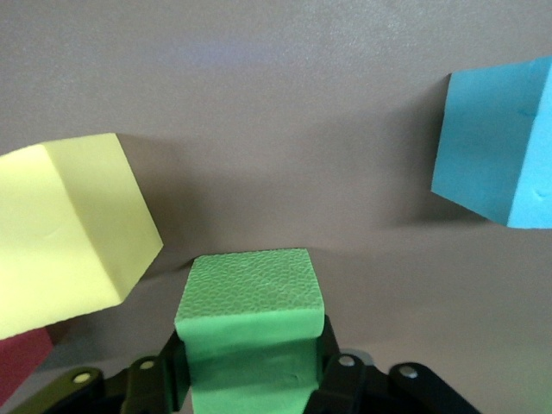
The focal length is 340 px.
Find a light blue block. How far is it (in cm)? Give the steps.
Pixel: (493, 164)
Edge pixels: (492, 67), (492, 220)
Apparent size = 220 − 67 = 153 px
True size ≈ 6.3 cm
Depth = focal length × true size / apparent size = 340 × 6.3 / 153 = 14.0 cm
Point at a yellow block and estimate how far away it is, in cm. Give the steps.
Pixel: (79, 236)
Edge pixels: (37, 144), (87, 312)
Apparent size = √((87 − 37)² + (312 − 144)²) = 175 px
True size ≈ 6.2 cm
Depth = focal length × true size / apparent size = 340 × 6.2 / 175 = 12.0 cm
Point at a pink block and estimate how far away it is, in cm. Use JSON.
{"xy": [23, 351], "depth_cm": 17.2}
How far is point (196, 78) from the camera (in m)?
0.159
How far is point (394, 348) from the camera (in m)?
0.209
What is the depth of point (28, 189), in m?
0.109
